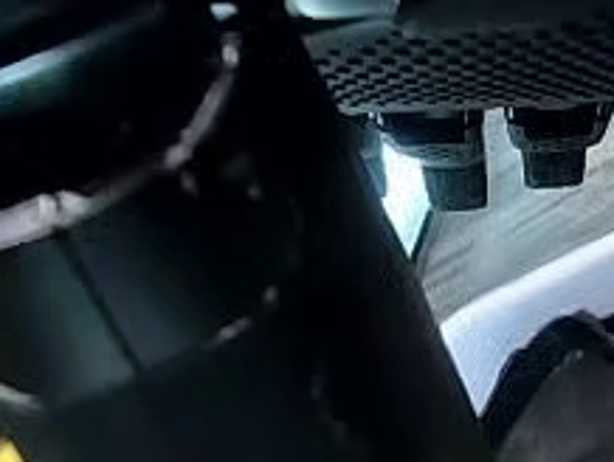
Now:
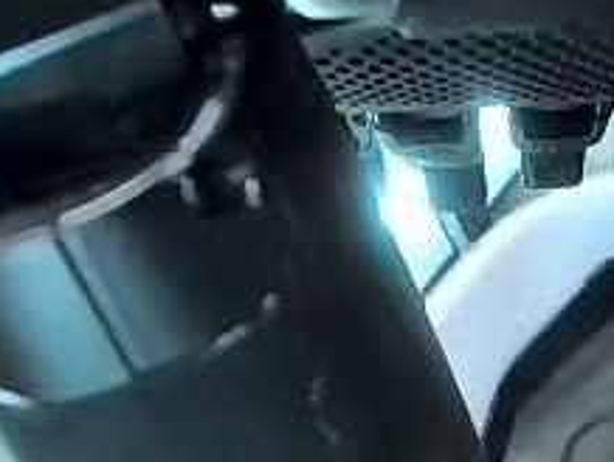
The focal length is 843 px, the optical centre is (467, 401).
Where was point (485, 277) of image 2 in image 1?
hidden
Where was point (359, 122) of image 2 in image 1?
on the gripper
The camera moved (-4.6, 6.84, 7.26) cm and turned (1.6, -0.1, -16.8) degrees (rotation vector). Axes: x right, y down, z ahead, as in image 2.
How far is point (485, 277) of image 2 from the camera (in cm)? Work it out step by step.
Same point in image 1: hidden, so can't triangulate
Estimated depth ≈ 34.1 cm
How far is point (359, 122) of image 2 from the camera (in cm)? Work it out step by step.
Same point in image 1: it moves with the camera, so can't triangulate
Estimated depth ≈ 10.4 cm
